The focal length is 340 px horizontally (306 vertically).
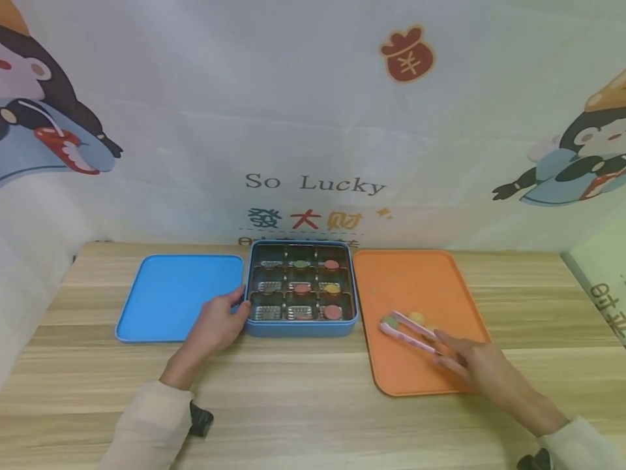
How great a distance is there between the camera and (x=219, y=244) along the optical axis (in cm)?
68.1

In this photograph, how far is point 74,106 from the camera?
42.7cm

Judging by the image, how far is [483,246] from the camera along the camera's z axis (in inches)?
28.37

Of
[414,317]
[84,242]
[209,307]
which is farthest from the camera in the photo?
[84,242]

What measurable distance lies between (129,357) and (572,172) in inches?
29.65

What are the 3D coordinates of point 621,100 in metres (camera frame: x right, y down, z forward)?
(0.379, -0.184, 0.401)

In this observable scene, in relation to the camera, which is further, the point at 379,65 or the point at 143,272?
the point at 143,272

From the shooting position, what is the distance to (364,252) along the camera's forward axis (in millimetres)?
701

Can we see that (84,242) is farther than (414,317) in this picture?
Yes

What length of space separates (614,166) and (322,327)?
544 millimetres

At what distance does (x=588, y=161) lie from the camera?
503mm

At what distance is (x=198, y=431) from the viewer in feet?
1.44

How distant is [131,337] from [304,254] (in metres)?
0.32

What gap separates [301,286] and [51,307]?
0.41 meters

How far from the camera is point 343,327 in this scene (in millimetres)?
546

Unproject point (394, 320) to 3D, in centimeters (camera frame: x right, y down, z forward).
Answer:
(14.2, 16.4, 57.8)

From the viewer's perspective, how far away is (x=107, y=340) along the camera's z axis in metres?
0.53

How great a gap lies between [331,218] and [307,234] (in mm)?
72

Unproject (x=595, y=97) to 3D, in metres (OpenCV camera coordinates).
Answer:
(0.346, -0.187, 0.401)

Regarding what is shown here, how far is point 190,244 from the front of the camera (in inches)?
26.21

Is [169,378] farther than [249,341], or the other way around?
[249,341]

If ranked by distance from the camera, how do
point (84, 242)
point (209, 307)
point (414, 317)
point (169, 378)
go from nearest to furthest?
point (169, 378), point (209, 307), point (414, 317), point (84, 242)

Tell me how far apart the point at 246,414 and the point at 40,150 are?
0.51 metres
